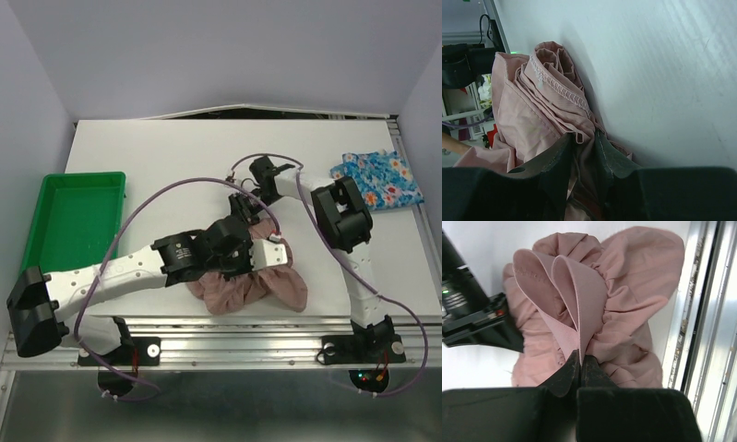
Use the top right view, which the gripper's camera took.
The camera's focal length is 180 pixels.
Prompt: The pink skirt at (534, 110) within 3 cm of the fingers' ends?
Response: nope

